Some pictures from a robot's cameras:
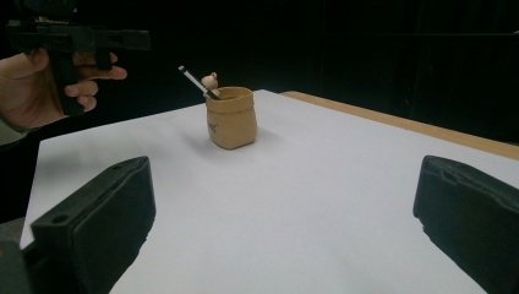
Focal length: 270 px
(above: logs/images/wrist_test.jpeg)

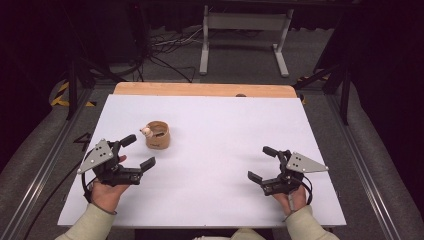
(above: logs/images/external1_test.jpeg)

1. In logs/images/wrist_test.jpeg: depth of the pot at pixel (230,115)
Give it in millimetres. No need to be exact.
378 mm
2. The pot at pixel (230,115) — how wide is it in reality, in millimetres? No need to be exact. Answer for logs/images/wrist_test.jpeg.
71 mm
